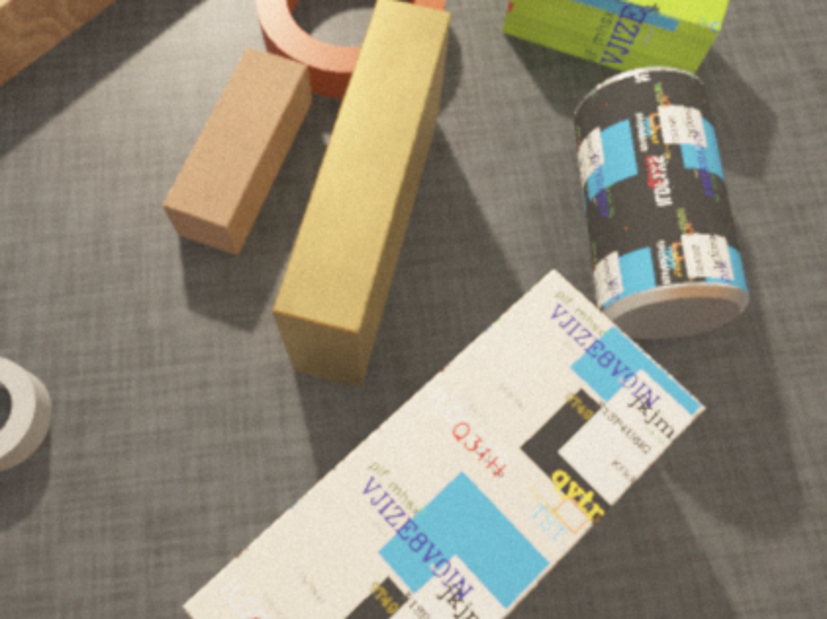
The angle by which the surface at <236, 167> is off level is 0°.
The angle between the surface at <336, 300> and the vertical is 90°.
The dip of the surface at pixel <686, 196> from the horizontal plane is 2°.
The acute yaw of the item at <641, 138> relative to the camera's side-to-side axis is 88°.
